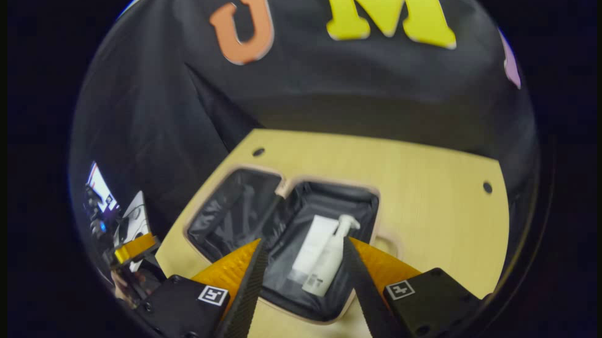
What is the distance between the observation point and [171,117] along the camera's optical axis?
0.56 meters

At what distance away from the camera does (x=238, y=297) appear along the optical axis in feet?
0.24

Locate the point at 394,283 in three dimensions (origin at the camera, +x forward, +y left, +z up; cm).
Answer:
(8.0, -4.9, -6.7)

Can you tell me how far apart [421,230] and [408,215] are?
54 millimetres

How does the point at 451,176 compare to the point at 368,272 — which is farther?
the point at 451,176

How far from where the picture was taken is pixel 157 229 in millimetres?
793

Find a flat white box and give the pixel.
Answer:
[311,244]

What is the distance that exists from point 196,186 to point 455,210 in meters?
0.95

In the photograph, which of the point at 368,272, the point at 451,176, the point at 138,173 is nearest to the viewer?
the point at 368,272

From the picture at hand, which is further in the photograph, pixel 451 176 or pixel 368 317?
pixel 451 176

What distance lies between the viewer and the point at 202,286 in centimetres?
7.2

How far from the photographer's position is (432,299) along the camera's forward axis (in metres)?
0.05

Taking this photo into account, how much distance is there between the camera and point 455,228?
34.5cm

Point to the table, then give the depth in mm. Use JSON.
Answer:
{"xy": [437, 195], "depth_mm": 421}

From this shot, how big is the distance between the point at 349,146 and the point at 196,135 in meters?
0.53

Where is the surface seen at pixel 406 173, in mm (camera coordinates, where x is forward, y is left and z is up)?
(498, -290, -12)

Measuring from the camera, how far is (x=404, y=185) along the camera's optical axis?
478 mm

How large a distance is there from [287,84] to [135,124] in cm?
57.0

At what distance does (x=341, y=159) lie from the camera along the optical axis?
2.010 feet

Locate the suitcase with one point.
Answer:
(332, 311)
